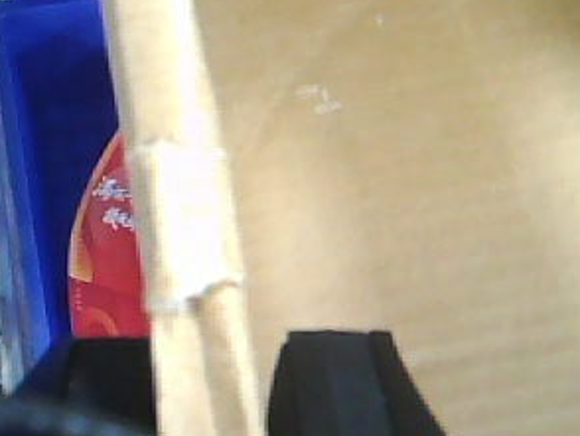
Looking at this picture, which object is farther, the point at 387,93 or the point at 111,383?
the point at 387,93

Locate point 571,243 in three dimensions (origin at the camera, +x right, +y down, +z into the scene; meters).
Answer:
(0.088, 0.007, 0.322)

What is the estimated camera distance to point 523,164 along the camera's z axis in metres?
0.327

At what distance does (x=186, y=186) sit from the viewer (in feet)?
0.305

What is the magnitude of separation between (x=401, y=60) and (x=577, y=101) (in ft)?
0.198

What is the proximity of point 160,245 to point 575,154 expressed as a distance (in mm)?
265

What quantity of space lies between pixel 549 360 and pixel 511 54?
4.07 inches

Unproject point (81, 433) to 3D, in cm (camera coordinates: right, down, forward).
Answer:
(-1.9, 2.0, 9.1)

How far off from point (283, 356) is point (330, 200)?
21.1cm

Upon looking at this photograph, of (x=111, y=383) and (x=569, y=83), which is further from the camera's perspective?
(x=569, y=83)

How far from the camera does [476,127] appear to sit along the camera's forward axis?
330 mm

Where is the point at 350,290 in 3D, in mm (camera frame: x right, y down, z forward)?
(18, 22, 305)

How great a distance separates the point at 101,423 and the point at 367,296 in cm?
21.6

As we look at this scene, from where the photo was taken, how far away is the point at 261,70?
322 millimetres

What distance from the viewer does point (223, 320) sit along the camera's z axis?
9.0cm

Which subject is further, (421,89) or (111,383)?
(421,89)

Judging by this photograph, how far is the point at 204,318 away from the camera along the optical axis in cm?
9.0

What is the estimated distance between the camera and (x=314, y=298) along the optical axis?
302 mm

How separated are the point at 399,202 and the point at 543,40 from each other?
0.082 meters

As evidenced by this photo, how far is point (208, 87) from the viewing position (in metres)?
0.098

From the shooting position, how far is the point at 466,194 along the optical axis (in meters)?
0.321
